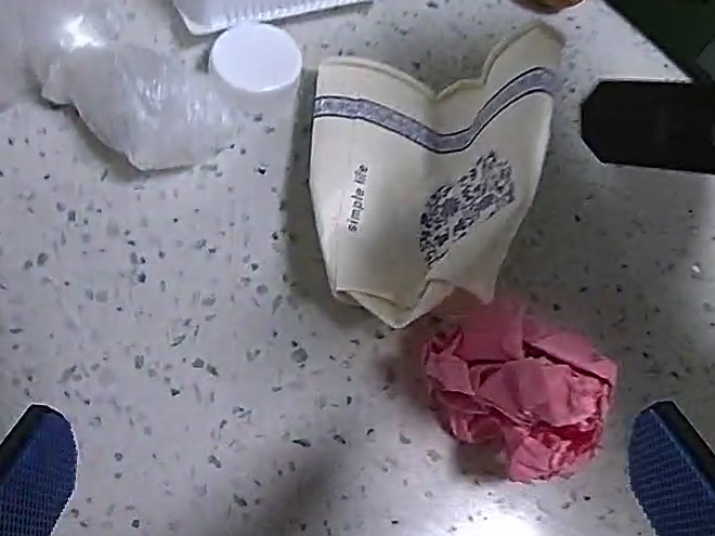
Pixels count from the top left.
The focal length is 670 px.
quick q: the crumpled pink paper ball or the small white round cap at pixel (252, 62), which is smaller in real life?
The small white round cap
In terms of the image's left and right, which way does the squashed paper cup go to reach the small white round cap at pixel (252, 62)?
Left
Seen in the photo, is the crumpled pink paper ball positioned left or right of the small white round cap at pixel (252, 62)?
Right
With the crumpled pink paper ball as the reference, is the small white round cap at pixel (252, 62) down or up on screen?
Up
